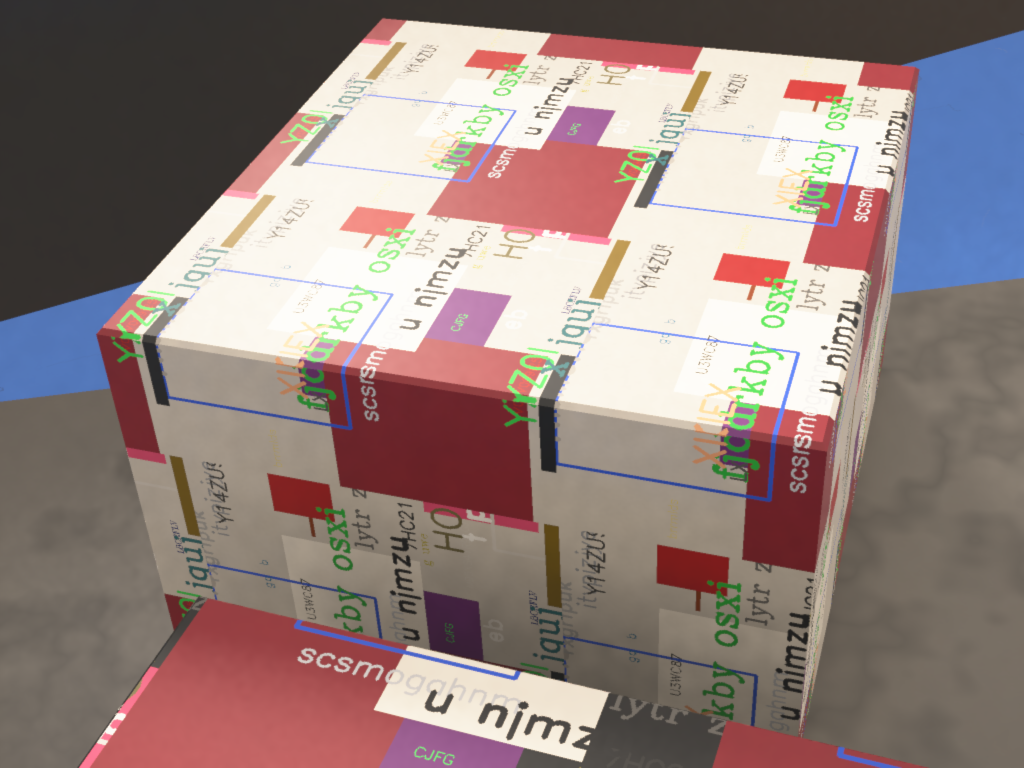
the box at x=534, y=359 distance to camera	0.217 metres
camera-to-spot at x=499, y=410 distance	0.213 metres
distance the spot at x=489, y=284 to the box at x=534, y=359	0.021 metres
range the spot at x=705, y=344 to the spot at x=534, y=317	0.026 metres
